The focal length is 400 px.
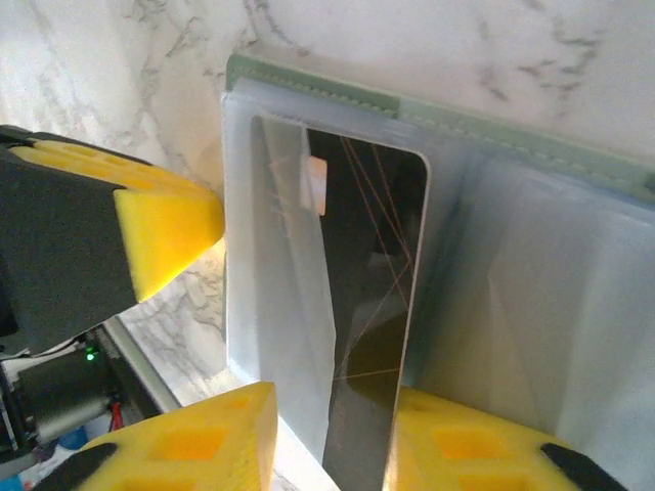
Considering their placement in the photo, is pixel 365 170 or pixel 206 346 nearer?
pixel 365 170

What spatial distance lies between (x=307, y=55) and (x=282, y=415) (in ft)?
0.331

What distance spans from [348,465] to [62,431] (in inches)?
12.60

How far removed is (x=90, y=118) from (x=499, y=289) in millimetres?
252

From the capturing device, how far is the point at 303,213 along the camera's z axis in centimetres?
9.3

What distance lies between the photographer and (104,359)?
343 mm

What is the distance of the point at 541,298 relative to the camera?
0.069 metres

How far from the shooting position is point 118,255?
0.115 m

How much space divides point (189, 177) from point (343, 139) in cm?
10.2

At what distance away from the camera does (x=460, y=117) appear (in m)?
0.075

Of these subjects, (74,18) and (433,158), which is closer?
(433,158)

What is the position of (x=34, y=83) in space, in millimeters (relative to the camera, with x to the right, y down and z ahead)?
(-234, -133, 319)

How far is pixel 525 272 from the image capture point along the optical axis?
0.230ft

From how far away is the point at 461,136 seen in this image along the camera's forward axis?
0.075 m

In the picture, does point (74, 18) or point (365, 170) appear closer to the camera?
point (365, 170)

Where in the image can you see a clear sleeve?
(277, 257)

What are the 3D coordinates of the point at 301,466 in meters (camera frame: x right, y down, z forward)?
(-0.010, 0.084, 0.155)

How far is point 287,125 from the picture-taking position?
0.089 metres
